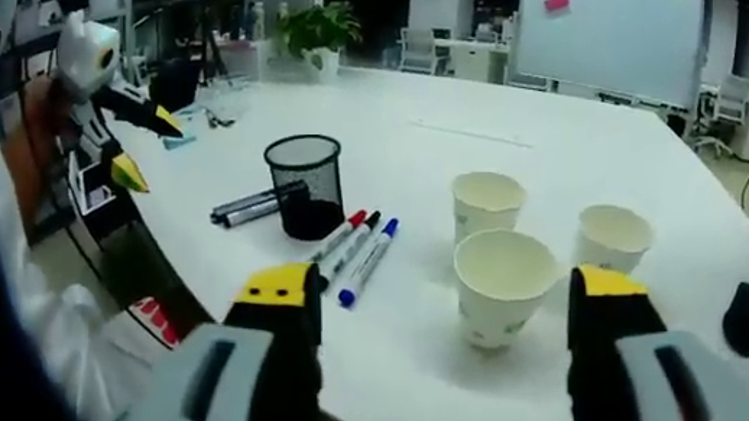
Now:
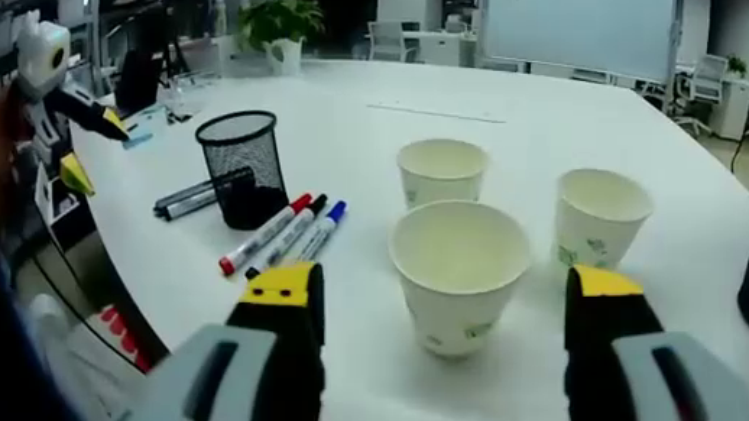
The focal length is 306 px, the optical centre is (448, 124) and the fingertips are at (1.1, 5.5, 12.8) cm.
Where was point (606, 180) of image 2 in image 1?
[619, 216]
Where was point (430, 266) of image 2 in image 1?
[481, 279]
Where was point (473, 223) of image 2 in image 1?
[514, 248]
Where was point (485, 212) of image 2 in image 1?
[523, 240]
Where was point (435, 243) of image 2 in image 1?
[483, 261]
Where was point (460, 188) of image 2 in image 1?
[503, 218]
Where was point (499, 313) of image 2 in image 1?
[530, 316]
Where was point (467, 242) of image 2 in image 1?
[508, 261]
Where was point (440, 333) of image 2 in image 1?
[483, 329]
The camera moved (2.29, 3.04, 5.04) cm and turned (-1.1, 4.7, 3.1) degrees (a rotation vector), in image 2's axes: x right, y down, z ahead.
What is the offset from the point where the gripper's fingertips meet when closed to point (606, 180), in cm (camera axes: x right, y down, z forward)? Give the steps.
Same point in image 1: (619, 216)
Lens distortion: too large to triangulate
Estimated depth ≈ 21.7 cm
Right of the camera ≈ 12.5 cm
Down from the camera ≈ 4.5 cm
Offset = (right, down, depth) − fingertips = (12.5, 4.5, 21.7) − (1.1, 5.5, 12.8) = (11.4, -1.0, 8.9) cm
Would closing now pinch that exact spot? no
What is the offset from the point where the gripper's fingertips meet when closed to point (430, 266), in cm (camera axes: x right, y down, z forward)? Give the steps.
Same point in image 1: (481, 279)
Lens distortion: too large to triangulate
Estimated depth ≈ 17.3 cm
Right of the camera ≈ -1.1 cm
Down from the camera ≈ 8.8 cm
Offset = (right, down, depth) − fingertips = (-1.1, 8.8, 17.3) − (1.1, 5.5, 12.8) = (-2.2, 3.3, 4.5) cm
Would closing now pinch that exact spot? no
